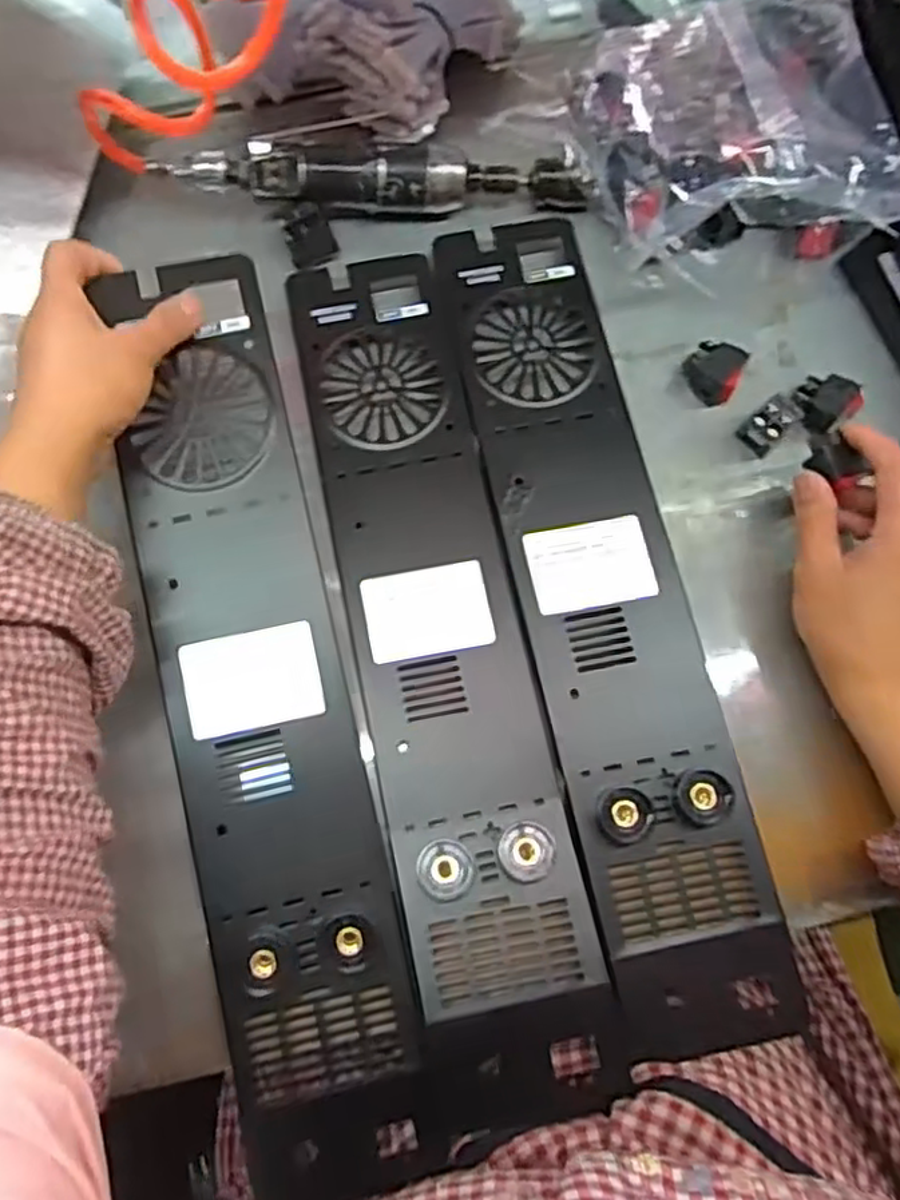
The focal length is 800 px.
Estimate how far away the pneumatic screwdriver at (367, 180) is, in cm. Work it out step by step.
Edge pixels: (145, 171), (592, 188)
Actual size across the line of sight ~ 29.7 cm
Apparent size = sqrt((592 - 145)**2 + (188 - 171)**2) = 447 px
Distance = focal length * actual size / apparent size = 800 * 29.7 / 447 = 53.2 cm
